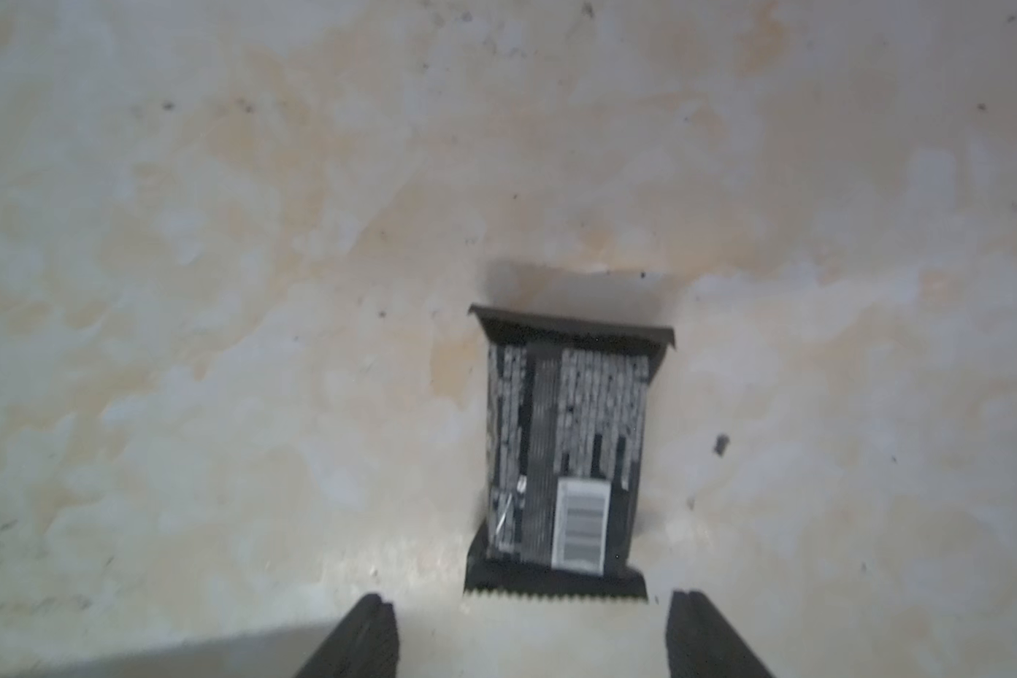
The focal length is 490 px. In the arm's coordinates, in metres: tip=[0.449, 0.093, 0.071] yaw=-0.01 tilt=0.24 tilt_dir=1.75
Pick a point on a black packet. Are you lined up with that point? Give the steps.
Black packet: at (571, 373)
Where the gripper would land: (545, 479)
Offset right in the image: about 0.007 m
Offset up in the image: about 0.028 m
Image right, in the arm's axes = (cos(yaw), sin(yaw)) = (cos(-0.01), sin(-0.01)) = (1.000, -0.010)
Image up, in the arm's axes = (-sin(yaw), cos(yaw)) = (0.010, 1.000)
Move = offset right * image right + offset up * image up = 0.007 * (1.000, -0.010) + 0.028 * (0.010, 1.000) = (0.007, 0.028) m
New position = tip + move = (0.449, 0.093) + (0.007, 0.028) = (0.456, 0.121) m
Length of the move = sqrt(0.007^2 + 0.028^2) = 0.029 m
Lined up (within 0.02 m)? 0.029 >= 0.02, so no
